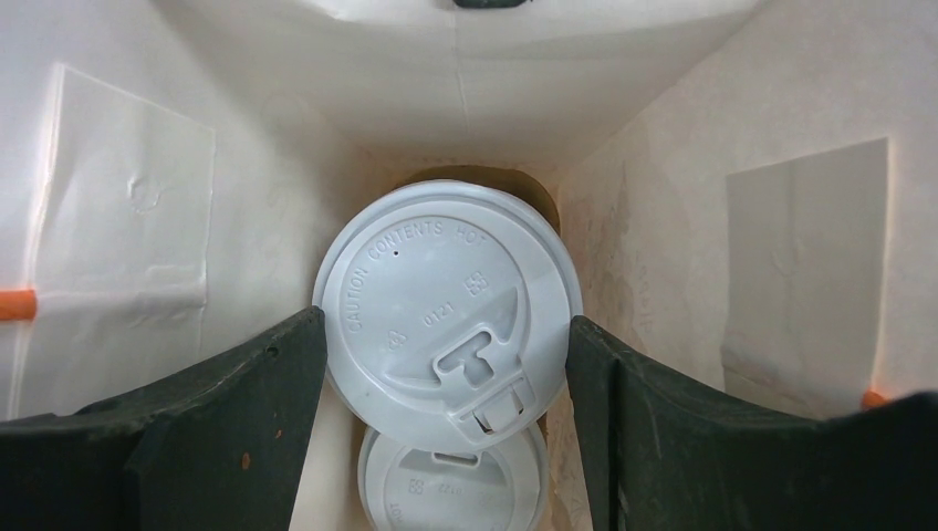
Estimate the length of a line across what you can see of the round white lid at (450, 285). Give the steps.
True size ≈ 7.9 cm
Opposite edges: (412, 445), (475, 186)
Size in pixels = √((475 − 412)² + (445 − 186)²) = 267 px
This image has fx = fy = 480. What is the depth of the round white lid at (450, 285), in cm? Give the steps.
Distance = focal length × true size / size in pixels = 480 × 7.9 / 267 = 14.2 cm
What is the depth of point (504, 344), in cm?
14.0
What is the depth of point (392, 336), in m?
0.14
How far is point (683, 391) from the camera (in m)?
0.08
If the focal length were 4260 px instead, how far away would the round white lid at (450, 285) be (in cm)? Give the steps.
Distance = focal length × true size / size in pixels = 4260 × 7.9 / 267 = 126.0 cm
